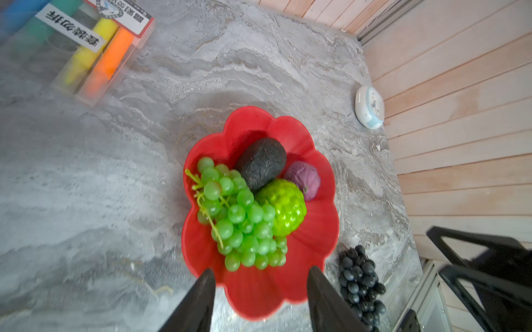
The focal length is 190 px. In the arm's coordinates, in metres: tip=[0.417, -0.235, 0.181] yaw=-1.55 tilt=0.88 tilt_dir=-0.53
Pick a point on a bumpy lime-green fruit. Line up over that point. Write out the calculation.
Bumpy lime-green fruit: pixel (281, 192)
Spot straight below the gripper: (198, 246)
Gap right in the image ≈ 0.091 m
Gap up in the image ≈ 0.056 m
Image right, in the arm's axes = (cos(yaw), sin(yaw)) = (cos(-1.55), sin(-1.55)) = (0.021, -1.000)
Image up, in the arm's axes = (-sin(yaw), cos(yaw)) = (1.000, 0.021)
Move = gap right × image right + gap up × image up = 0.091 × (0.021, -1.000) + 0.056 × (1.000, 0.021) = (0.058, -0.090) m
Goal = tip + move = (0.417, -0.235) + (0.058, -0.090) = (0.475, -0.325) m
Distance to move = √(0.058² + (-0.090)²) = 0.107 m
Lined up before moving (within 0.02 m)? 0.107 ≥ 0.02, so no
